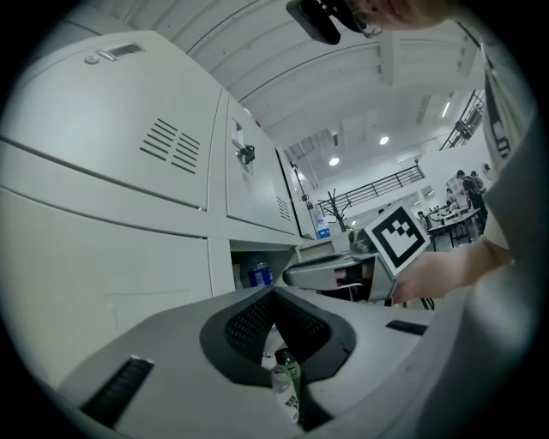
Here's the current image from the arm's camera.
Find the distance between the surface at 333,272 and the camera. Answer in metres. 0.142 m
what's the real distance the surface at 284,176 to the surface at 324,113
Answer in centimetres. 132.5 cm
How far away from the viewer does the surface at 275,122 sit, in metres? 1.364 m
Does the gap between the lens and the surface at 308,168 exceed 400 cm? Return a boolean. true
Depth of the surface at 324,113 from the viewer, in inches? 45.5 in
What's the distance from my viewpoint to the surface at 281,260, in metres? 0.391 m
